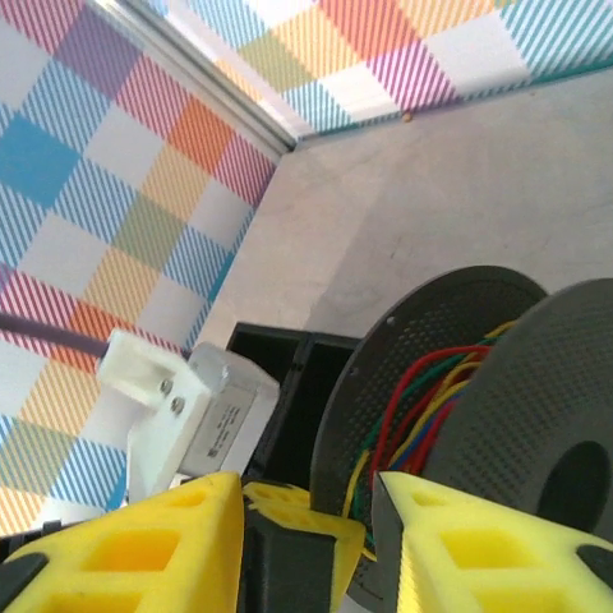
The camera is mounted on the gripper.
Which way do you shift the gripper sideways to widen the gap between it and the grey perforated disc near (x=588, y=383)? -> Left
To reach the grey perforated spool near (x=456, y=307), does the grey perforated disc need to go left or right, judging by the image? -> Left
